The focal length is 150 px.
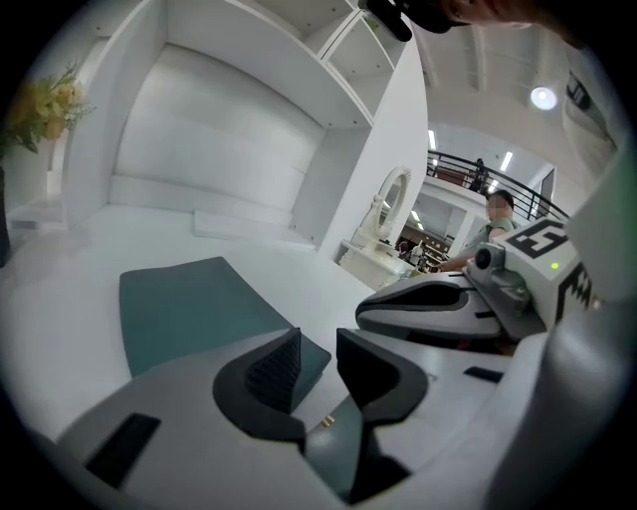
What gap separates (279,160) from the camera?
0.54 metres

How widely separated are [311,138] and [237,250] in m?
0.58

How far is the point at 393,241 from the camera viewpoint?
1.88 meters

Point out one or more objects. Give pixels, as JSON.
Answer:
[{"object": "notebook", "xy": [188, 304]}]

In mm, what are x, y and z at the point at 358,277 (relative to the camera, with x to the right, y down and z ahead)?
(326, 185, 1126)

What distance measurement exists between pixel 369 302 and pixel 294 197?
2.115ft

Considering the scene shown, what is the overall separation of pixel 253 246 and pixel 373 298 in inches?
13.35

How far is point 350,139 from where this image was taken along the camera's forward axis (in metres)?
0.49

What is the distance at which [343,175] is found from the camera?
514mm

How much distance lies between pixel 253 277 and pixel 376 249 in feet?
4.54

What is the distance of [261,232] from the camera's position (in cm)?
47.7

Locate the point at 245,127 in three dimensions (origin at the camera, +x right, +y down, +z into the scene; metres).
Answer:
(-0.243, -0.434, 0.395)

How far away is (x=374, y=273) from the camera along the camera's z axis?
1.04 m

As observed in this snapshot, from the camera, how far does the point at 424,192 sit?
3.28 m

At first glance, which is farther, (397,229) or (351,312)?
(397,229)

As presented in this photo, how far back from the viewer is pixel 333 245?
1.07 m

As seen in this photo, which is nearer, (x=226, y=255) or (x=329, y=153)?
(x=226, y=255)

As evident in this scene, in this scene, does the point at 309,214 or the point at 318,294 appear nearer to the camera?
the point at 318,294
